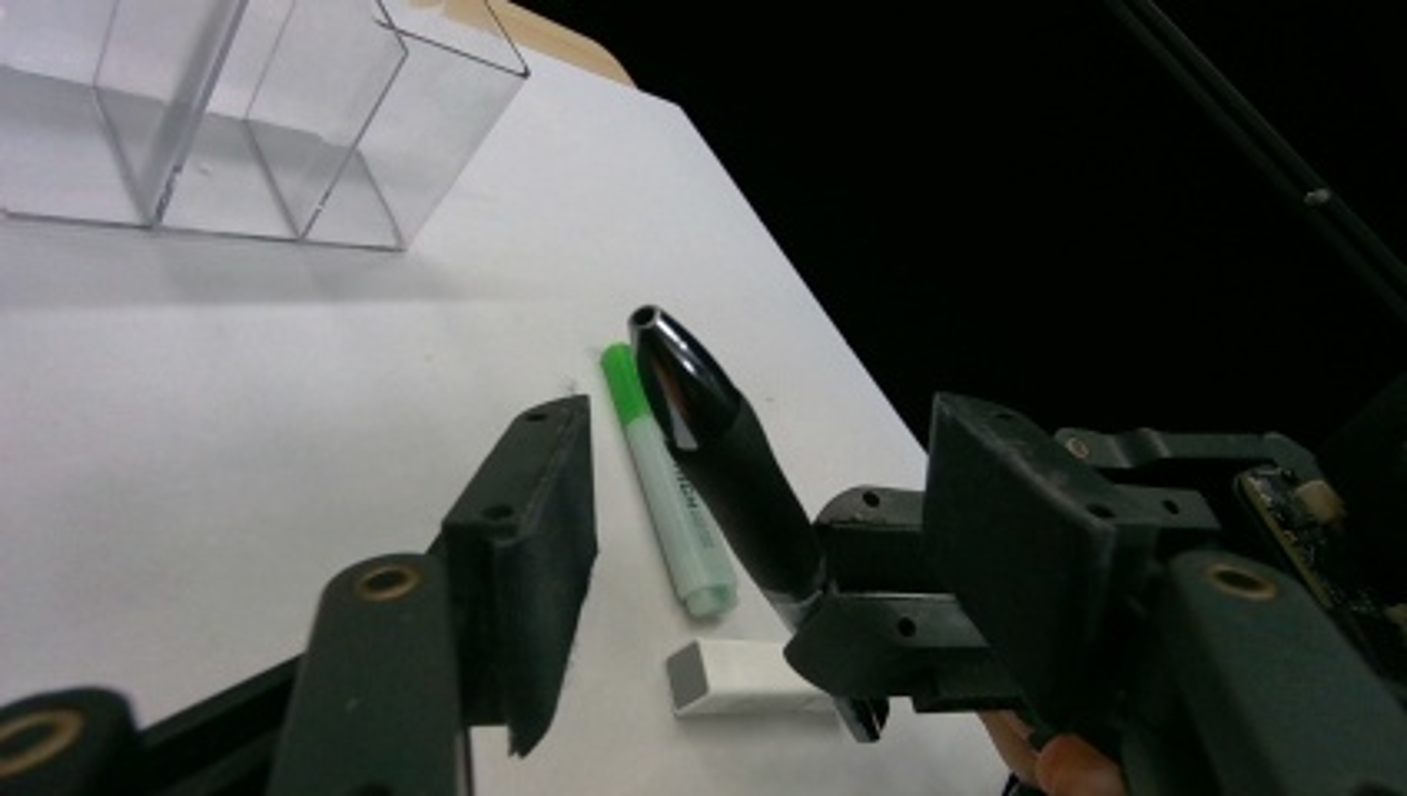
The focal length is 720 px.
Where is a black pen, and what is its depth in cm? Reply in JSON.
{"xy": [731, 452], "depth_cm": 8.3}
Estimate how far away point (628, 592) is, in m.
0.25
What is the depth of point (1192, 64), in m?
0.90
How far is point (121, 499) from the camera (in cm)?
16.1
